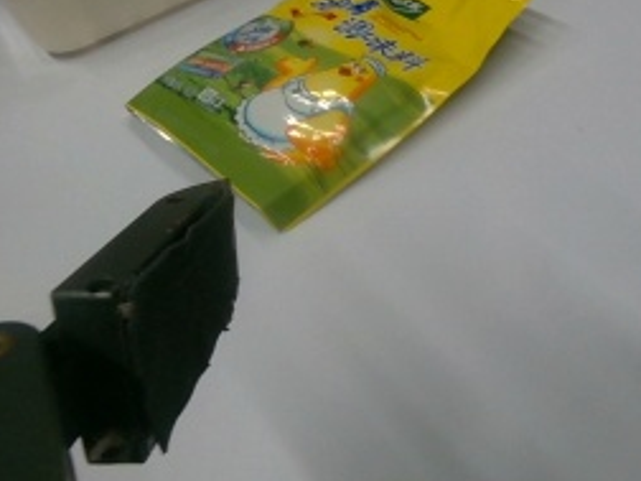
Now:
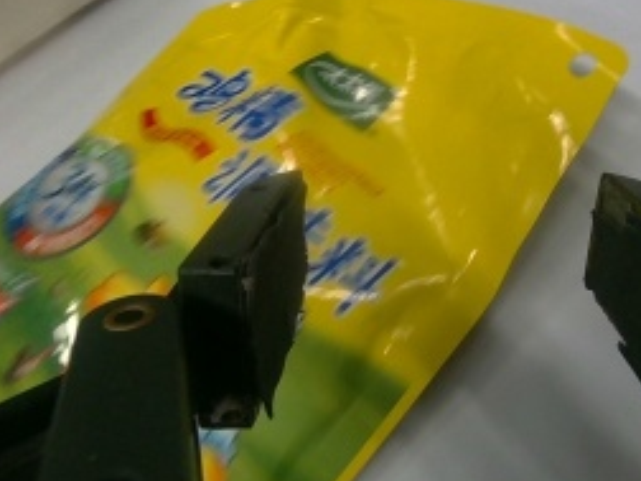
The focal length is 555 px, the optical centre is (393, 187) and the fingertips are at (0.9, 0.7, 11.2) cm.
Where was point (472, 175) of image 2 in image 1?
[467, 30]
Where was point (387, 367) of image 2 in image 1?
[426, 92]
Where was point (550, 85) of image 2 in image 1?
out of view
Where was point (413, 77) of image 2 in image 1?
[437, 0]
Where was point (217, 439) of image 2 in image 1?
[346, 106]
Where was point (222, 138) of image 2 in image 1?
[340, 13]
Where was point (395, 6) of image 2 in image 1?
out of view
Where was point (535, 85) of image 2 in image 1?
out of view
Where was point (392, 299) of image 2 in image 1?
[428, 69]
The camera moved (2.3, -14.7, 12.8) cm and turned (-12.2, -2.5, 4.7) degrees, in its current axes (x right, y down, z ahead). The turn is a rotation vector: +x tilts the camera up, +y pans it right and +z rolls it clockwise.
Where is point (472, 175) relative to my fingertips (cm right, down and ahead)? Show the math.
In image 1: (467, 30)
Lens distortion: small
Corrected for the turn = (467, 30) rotated by (12.2, 2.5, -4.7) degrees = (480, -117)
Parallax in y = -117 - 175 = -292 px
Pixels from centre = -117 - 187 = -304 px
Depth = (focal length * move down - pixels from centre * move ahead) / parallax = (555 * (-14.7) - (-304) * 12.8) / (-292) = (-8158.5 - (-3891.2)) / (-292) = -4267.3 / (-292) = 14.6 cm
Right of the camera = (x - centre x) * depth / focal length = (472 - 393) * 14.6 / 555 = 2.1 cm
Down from the camera = (y - centre y) * depth / focal length = (175 - 187) * 14.6 / 555 = -0.3 cm
Offset = (right, down, depth) - fingertips = (2.1, -0.3, 14.6) - (0.9, 0.7, 11.2) = (1.2, -1.0, 3.4) cm
Between the fingers? no
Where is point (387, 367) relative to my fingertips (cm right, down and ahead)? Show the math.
In image 1: (426, 92)
Lens distortion: small
Corrected for the turn = (426, 92) rotated by (12.2, 2.5, -4.7) degrees = (440, -40)
Parallax in y = -40 - 367 = -407 px
Pixels from centre = -40 - 187 = -227 px
Depth = (focal length * move down - pixels from centre * move ahead) / parallax = (555 * (-14.7) - (-227) * 12.8) / (-407) = (-8158.5 - (-2905.6)) / (-407) = -5252.9 / (-407) = 12.9 cm
Right of the camera = (x - centre x) * depth / focal length = (387 - 393) * 12.9 / 555 = -0.1 cm
Down from the camera = (y - centre y) * depth / focal length = (367 - 187) * 12.9 / 555 = 4.2 cm
Offset = (right, down, depth) - fingertips = (-0.1, 4.2, 12.9) - (0.9, 0.7, 11.2) = (-1.0, 3.5, 1.7) cm
Between the fingers? no
